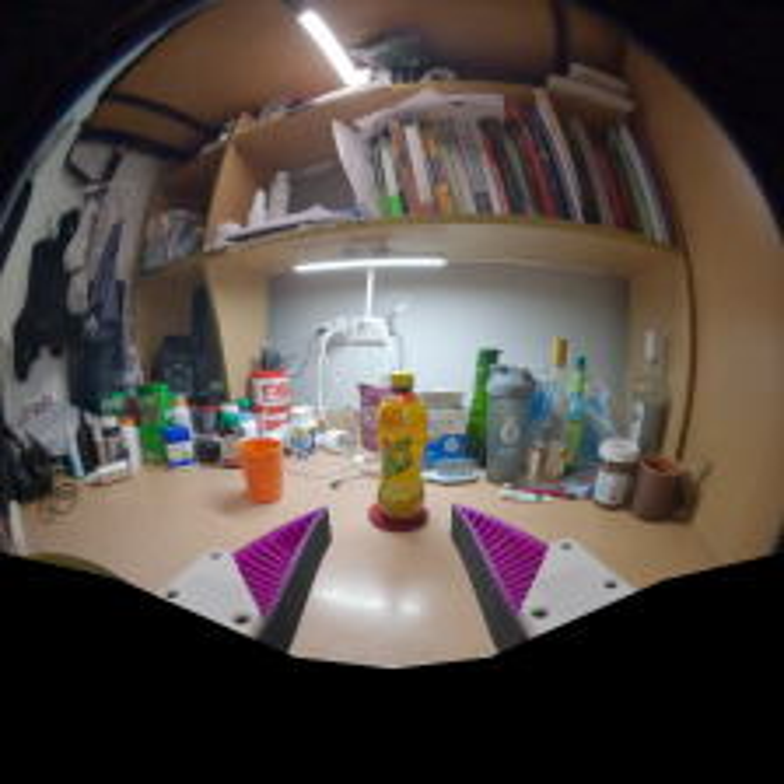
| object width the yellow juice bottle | 2.3 inches |
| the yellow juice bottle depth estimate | 14.9 inches |
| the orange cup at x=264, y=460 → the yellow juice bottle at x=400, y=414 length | 9.0 inches |
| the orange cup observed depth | 17.0 inches |
